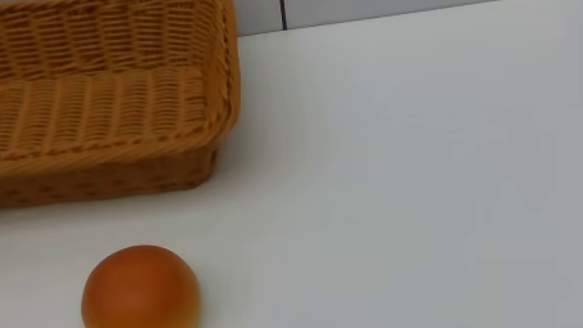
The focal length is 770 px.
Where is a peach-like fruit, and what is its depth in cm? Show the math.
Position in the image: (140, 302)
Endpoints: (81, 304), (201, 304)
Size in pixels = 201 − 81 = 120 px
Real size ≈ 6.6 cm
Depth = focal length × real size ÷ size in pixels = 770 × 6.6 ÷ 120 = 42.4 cm
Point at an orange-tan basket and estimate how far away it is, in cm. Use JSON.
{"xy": [53, 165], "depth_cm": 47.6}
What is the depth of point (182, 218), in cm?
52.5
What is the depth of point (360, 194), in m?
0.524
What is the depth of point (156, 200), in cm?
53.8
